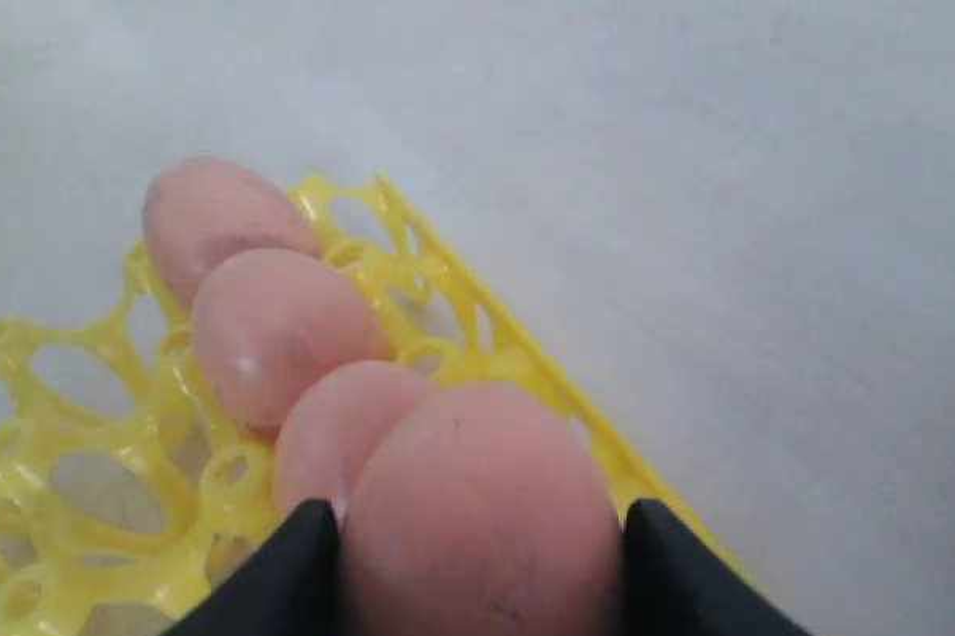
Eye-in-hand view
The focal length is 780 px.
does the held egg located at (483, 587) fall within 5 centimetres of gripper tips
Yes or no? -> yes
